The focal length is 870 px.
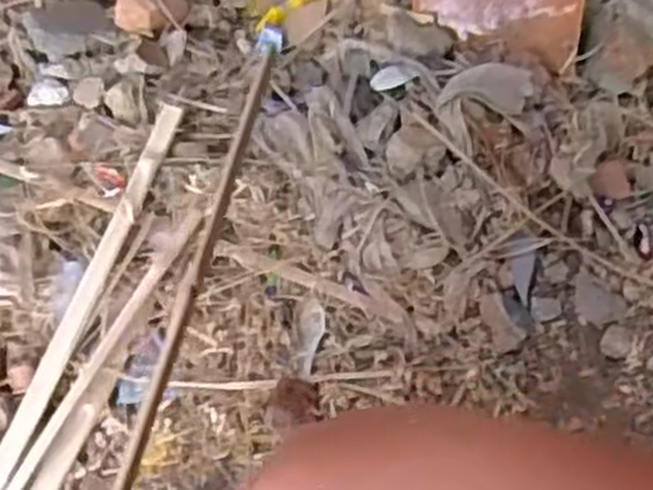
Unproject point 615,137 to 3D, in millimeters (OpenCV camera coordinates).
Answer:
(322, -120, 948)

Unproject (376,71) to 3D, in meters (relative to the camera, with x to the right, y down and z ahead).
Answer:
(0.057, -0.196, 0.979)

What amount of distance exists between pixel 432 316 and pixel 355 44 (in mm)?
353

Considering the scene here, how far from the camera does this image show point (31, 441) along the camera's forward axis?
2.712 ft

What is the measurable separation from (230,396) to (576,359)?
34.0cm

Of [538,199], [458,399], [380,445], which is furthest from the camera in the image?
[538,199]

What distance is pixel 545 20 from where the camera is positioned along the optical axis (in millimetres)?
990

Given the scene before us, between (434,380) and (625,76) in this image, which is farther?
(625,76)

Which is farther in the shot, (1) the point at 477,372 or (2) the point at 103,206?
(2) the point at 103,206

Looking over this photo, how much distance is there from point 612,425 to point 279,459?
1.762ft

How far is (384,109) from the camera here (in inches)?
37.37

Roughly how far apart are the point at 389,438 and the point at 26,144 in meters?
0.777

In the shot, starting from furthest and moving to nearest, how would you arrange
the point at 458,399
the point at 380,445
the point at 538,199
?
the point at 538,199, the point at 458,399, the point at 380,445

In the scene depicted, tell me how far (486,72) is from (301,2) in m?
0.295

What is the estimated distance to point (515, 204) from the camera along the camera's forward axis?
877 millimetres

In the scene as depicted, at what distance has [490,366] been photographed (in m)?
0.848

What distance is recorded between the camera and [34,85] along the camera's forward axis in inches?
41.22

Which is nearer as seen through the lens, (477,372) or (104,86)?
(477,372)

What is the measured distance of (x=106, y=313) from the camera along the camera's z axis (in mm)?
872

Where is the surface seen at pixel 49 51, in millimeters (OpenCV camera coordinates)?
(-321, -226, 1051)

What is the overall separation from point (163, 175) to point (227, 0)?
33.6 centimetres

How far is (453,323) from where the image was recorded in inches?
34.13

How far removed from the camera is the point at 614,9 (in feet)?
3.217
